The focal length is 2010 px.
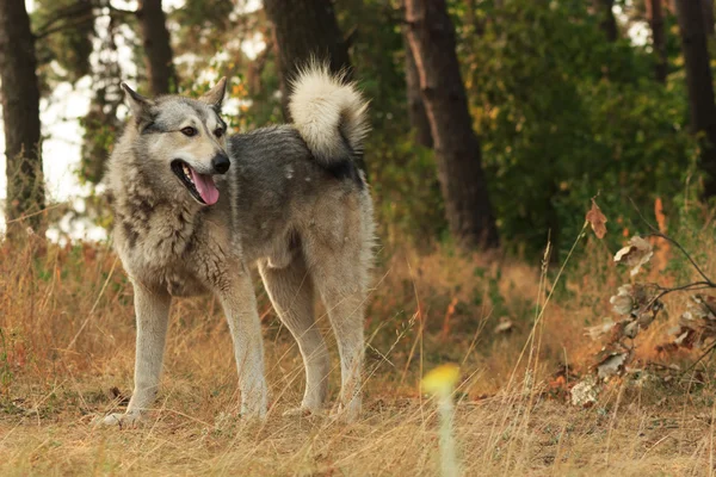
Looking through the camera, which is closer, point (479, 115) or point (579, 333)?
point (579, 333)

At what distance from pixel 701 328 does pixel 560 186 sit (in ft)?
66.4

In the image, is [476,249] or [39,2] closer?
[476,249]

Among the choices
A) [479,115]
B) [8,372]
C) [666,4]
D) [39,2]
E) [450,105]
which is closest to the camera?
[8,372]

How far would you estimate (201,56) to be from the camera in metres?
44.9

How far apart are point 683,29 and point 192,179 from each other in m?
22.5

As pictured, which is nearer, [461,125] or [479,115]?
[461,125]

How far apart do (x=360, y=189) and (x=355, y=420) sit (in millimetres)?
2331

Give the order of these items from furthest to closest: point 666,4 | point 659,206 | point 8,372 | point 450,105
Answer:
point 666,4 > point 450,105 > point 659,206 > point 8,372

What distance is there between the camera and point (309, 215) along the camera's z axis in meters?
12.7

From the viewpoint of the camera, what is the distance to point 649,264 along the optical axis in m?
17.8

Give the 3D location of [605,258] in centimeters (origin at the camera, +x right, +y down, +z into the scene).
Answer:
(241, 19, 1959)

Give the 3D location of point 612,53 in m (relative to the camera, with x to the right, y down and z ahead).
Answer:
(4.73, -3.44, 37.34)

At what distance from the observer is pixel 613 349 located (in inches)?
480

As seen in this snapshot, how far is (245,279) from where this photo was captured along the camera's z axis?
11.5m

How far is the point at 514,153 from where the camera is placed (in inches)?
1284

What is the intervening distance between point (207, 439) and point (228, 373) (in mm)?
3066

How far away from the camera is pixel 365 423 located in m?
10.7

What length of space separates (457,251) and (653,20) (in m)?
24.8

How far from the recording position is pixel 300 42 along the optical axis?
61.5 feet

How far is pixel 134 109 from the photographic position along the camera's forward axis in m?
11.4

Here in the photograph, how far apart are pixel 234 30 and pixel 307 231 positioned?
32.7m

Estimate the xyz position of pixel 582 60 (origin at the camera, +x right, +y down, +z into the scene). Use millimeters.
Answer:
(4004, -3176, 35812)
